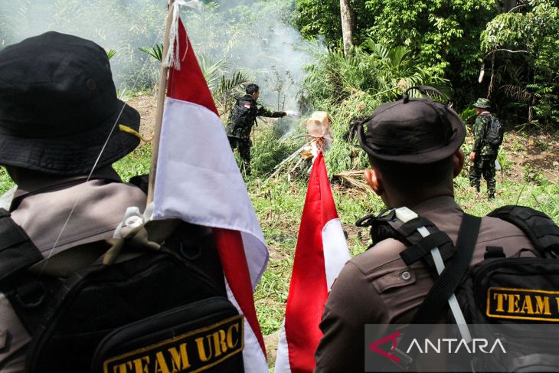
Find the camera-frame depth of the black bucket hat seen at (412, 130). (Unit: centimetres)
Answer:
173.0cm.
